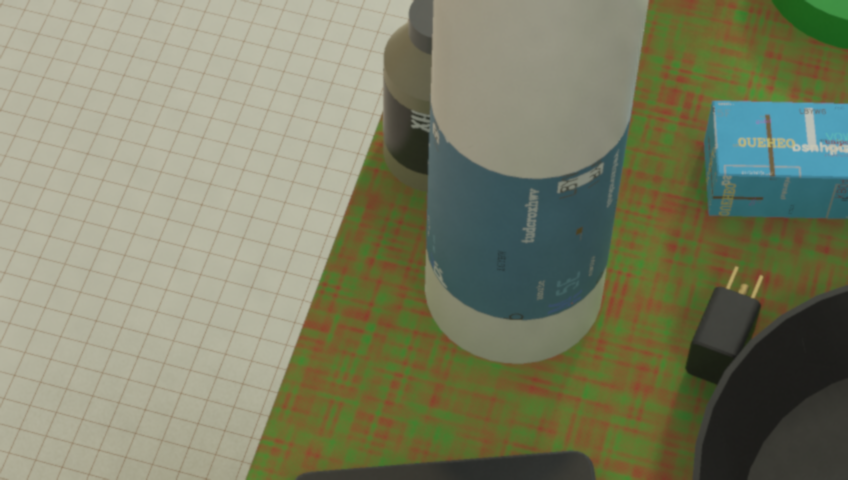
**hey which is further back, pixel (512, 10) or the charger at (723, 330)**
The charger at (723, 330)

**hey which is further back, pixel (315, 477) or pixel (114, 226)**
Pixel (114, 226)

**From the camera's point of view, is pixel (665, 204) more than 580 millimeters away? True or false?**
True

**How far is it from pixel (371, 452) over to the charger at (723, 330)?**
176 millimeters

